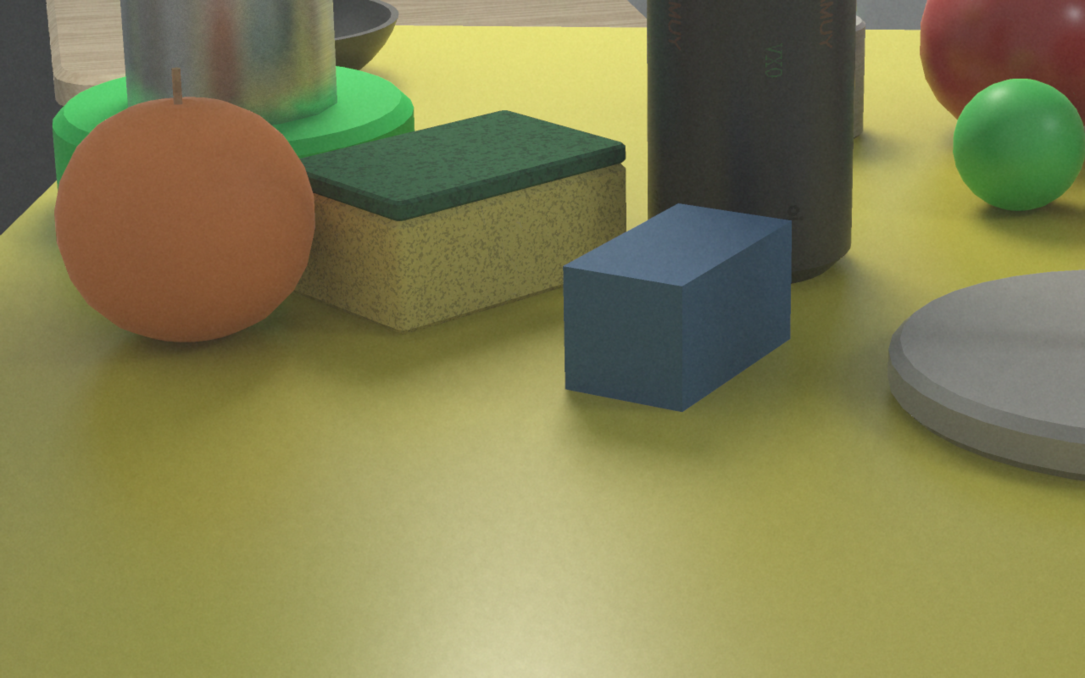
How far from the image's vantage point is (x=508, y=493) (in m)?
0.657

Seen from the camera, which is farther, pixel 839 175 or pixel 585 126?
pixel 585 126

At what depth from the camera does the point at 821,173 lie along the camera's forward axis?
0.792m

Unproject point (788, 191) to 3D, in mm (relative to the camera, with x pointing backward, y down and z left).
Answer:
(-789, -44, -73)

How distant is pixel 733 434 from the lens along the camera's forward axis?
692 mm

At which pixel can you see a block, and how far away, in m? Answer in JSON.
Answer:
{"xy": [676, 306], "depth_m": 0.698}

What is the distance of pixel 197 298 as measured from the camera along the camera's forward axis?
0.736 m

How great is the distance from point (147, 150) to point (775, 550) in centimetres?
22.1

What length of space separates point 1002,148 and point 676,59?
0.415 ft

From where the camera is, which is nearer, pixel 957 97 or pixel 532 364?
pixel 532 364

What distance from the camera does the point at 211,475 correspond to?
26.45 inches

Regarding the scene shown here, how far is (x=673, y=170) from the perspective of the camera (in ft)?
2.615

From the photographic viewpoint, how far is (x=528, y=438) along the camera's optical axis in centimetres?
69.2

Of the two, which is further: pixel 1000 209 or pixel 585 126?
pixel 585 126

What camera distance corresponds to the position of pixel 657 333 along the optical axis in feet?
2.309

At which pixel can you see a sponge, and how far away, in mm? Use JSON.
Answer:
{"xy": [459, 217], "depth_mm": 769}

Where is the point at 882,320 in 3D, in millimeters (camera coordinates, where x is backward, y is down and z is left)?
(-773, -5, -99)

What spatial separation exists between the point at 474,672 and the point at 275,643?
0.046 m

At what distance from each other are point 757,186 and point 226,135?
15.9 cm
